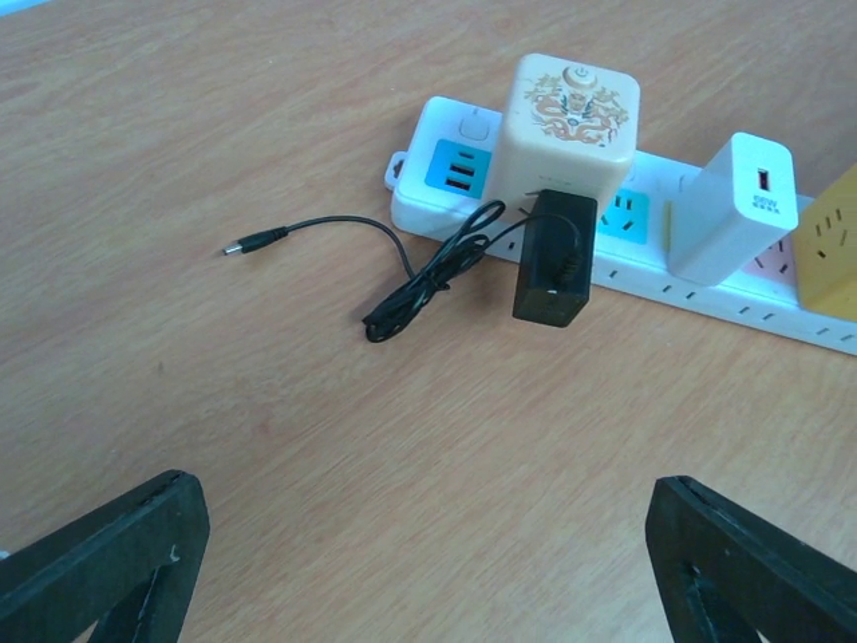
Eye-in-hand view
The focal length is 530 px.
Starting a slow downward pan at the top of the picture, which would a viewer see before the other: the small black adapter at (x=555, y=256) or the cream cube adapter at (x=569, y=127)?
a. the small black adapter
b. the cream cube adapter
b.
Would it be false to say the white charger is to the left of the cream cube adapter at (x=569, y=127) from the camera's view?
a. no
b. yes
b.
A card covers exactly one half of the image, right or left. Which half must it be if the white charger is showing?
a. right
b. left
b.
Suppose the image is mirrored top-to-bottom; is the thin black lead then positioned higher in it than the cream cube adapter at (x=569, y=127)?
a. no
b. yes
b.
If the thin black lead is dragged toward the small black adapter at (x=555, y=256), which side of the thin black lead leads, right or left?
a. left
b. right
b.
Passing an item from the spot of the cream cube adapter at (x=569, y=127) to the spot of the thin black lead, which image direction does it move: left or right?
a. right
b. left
b.
